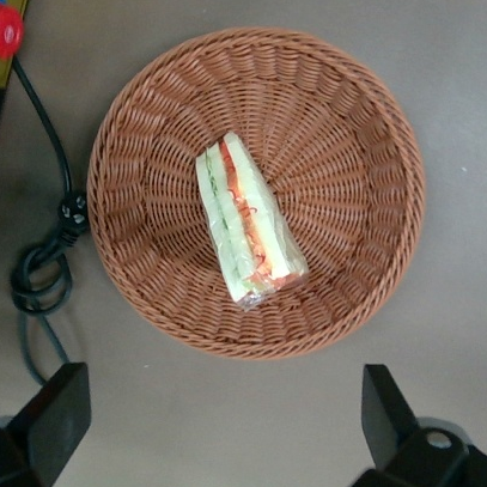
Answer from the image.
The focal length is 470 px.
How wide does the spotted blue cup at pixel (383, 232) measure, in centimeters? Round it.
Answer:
I don't see any spotted blue cup in this image.
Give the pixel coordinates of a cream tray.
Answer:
I can't find the cream tray in this picture.
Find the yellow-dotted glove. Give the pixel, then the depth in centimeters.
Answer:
I can't tell, because I don't see any yellow-dotted glove.
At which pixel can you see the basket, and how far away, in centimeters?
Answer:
(339, 192), 44 cm
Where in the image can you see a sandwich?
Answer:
(245, 226)
